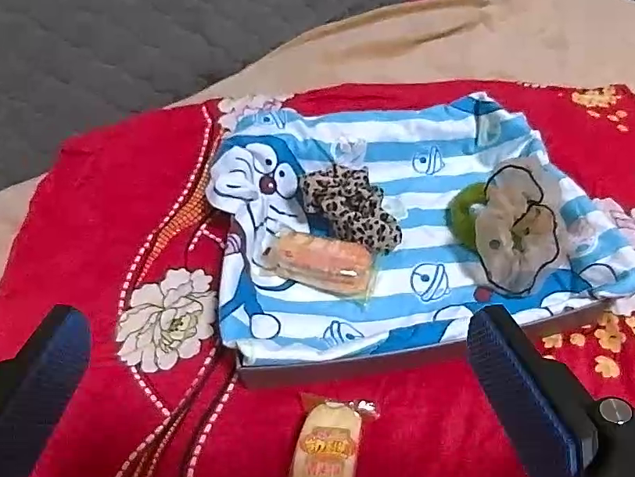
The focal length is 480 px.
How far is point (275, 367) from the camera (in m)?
0.312
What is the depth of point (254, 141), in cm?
47.5
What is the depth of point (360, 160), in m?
0.488
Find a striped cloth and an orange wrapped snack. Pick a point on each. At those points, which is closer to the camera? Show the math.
Striped cloth: at (415, 146), depth ≈ 48.7 cm
Orange wrapped snack: at (322, 259), depth ≈ 38.1 cm
Depths: 38.1 < 48.7
Closer: orange wrapped snack
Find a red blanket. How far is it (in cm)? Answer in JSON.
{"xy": [102, 231], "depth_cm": 45.0}
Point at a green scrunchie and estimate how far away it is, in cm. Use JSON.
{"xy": [462, 209], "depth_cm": 42.1}
